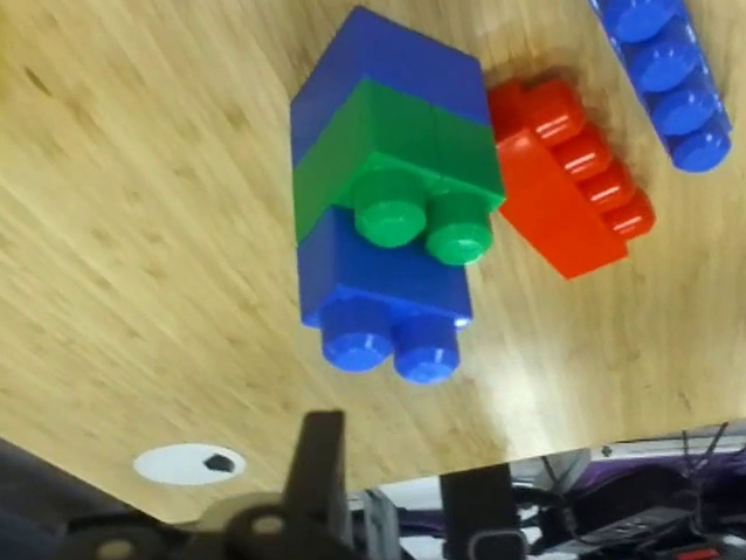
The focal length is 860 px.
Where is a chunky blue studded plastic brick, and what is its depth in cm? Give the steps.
Pixel: (385, 301)
Endpoints: (298, 268), (457, 342)
Apparent size = sqrt((457 - 298)^2 + (342 - 268)^2) = 175 px
Actual size ≈ 7.0 cm
Distance from the camera = focal length * actual size / apparent size = 860 * 7.0 / 175 = 34.4 cm
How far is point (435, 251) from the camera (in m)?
0.338
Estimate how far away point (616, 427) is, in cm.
77.2
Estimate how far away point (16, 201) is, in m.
0.427
